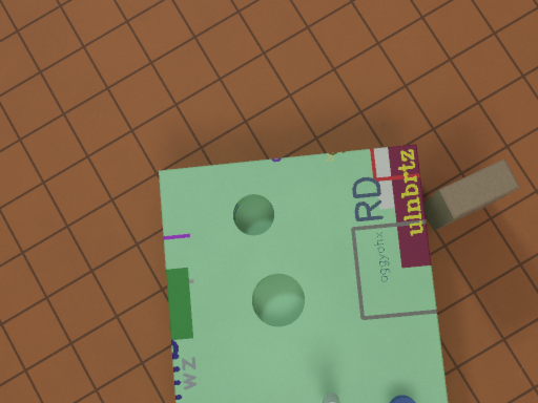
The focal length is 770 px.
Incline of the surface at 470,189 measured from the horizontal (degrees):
0
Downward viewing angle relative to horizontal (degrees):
82
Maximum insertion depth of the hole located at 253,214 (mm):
12
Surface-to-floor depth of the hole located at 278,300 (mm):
10
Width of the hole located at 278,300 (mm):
23
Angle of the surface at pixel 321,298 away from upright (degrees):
90
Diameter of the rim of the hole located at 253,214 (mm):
19
